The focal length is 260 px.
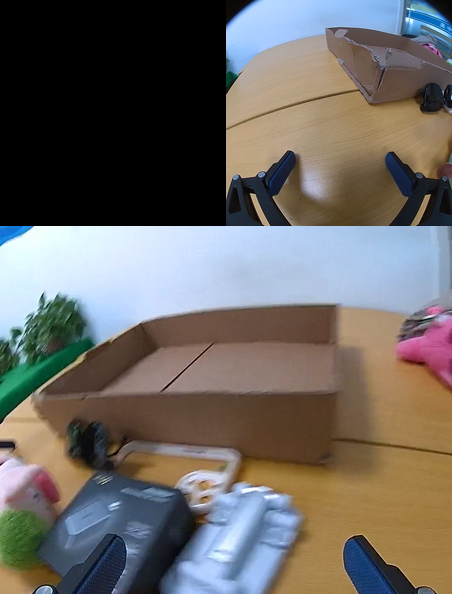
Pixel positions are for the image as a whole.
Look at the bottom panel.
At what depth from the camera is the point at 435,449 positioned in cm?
21.4

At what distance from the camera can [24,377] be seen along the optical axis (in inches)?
41.09

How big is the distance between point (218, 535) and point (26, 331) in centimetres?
158.6

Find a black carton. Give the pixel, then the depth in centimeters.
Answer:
(128, 532), 15.9 centimeters

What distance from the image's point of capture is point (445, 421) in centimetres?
24.6

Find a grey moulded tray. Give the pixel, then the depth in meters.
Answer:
(238, 549), 0.156 meters

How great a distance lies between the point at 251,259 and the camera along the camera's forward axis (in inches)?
33.47

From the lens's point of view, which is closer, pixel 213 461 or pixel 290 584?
pixel 290 584

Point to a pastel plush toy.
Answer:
(8,507)

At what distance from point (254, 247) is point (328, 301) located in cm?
32.6

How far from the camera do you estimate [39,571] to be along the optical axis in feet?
0.550

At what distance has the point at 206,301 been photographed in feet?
3.318

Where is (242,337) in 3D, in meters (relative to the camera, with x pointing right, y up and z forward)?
(0.033, 0.146, 0.516)

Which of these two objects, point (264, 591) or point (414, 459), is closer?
point (264, 591)

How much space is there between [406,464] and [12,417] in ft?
2.819

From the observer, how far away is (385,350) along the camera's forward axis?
1.431 ft

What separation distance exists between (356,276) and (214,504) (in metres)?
0.896

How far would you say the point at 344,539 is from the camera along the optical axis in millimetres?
163

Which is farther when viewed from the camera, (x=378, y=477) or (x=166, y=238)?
(x=166, y=238)

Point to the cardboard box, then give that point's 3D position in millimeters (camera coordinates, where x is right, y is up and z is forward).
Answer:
[221, 417], at (-3, -6, 229)

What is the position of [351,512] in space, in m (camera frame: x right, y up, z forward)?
(0.101, -0.079, 0.181)
